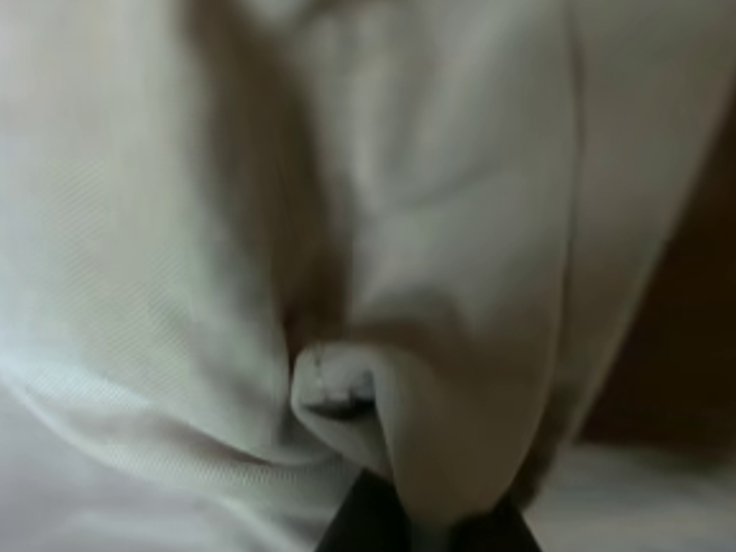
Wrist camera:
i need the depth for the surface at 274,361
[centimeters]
11.5 centimeters

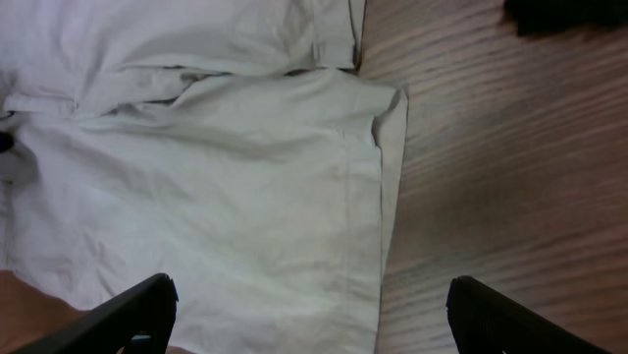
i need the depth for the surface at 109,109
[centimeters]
34.4 centimeters

